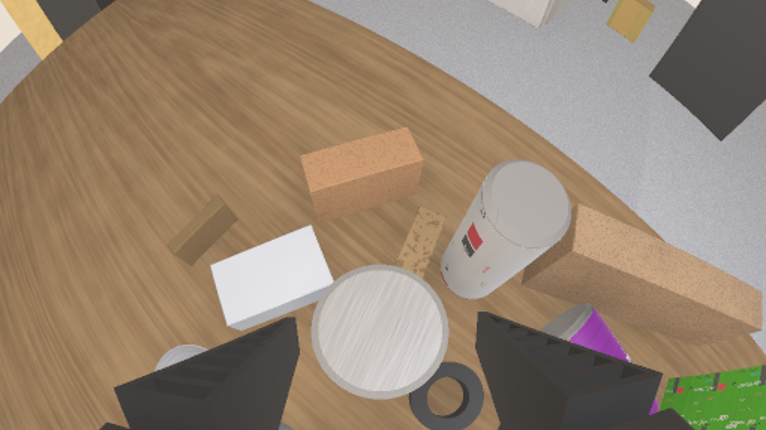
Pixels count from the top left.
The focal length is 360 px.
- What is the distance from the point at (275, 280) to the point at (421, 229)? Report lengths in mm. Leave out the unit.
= 119
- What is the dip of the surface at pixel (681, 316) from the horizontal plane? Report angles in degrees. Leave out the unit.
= 90
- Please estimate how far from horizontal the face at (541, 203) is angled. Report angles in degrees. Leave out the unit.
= 0
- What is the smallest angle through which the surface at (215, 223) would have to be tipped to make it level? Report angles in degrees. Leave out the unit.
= 89
